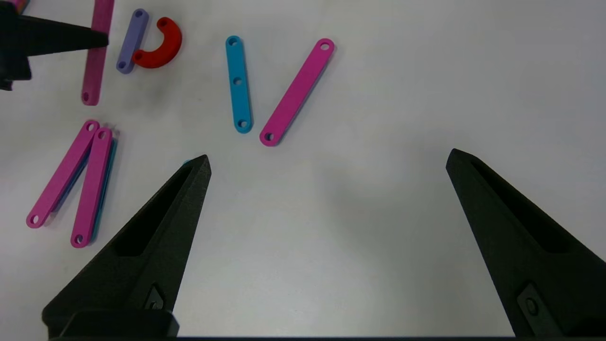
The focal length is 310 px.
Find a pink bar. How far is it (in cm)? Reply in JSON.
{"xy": [102, 141], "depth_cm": 33.2}
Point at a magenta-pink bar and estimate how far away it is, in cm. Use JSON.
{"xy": [310, 72], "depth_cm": 31.5}
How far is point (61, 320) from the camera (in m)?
0.065
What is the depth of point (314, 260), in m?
0.280
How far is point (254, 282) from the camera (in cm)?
28.4
